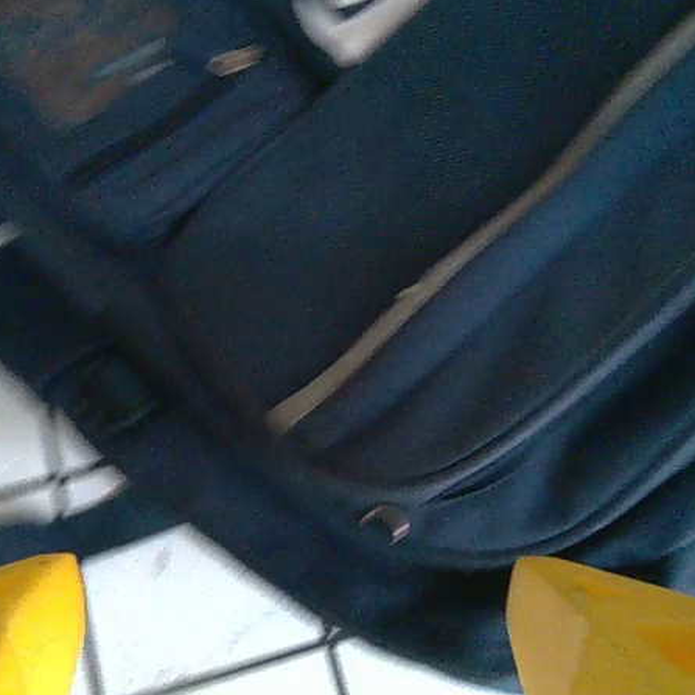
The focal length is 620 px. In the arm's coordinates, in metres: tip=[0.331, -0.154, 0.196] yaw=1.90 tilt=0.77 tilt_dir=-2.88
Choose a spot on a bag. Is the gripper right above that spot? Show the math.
Bag: pixel (414, 328)
Going straight down, the gripper lands at: (267, 573)
Offset right in the image ≈ 0.043 m
Offset up in the image ≈ 0.072 m
Image right, in the arm's axes = (cos(yaw), sin(yaw)) = (cos(1.90), sin(1.90)) = (-0.323, 0.946)
Image up, in the arm's axes = (-sin(yaw), cos(yaw)) = (-0.946, -0.323)
Move = offset right × image right + offset up × image up = 0.043 × (-0.323, 0.946) + 0.072 × (-0.946, -0.323) = (-0.082, 0.017) m
Target = tip + move = (0.331, -0.154) + (-0.082, 0.017) = (0.249, -0.137) m
Length of the move = √((-0.082)² + 0.017²) = 0.084 m
Lined up (within 0.02 m)? 0.084 ≥ 0.02, so no
